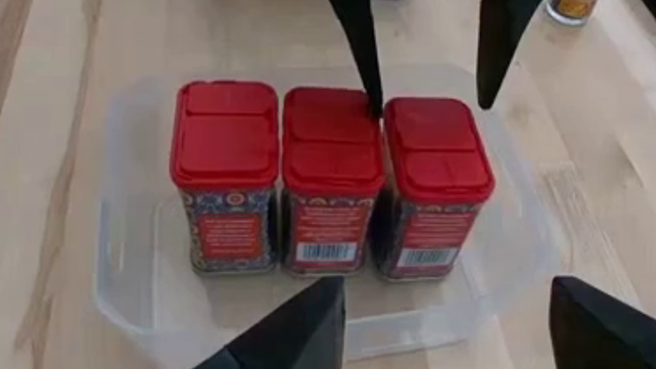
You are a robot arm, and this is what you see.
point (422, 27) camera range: 47.5 cm
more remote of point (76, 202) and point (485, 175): point (76, 202)
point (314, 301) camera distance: 9.0 cm
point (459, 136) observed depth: 27.8 cm
